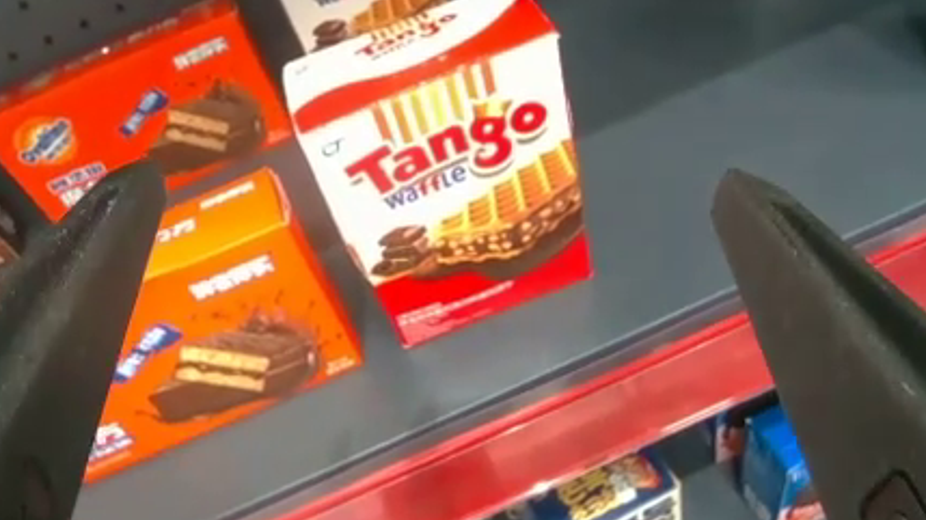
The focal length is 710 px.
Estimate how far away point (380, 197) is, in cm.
27.5
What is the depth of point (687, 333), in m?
0.304
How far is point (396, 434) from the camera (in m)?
0.311
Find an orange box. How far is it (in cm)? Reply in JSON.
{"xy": [169, 98], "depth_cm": 45.1}
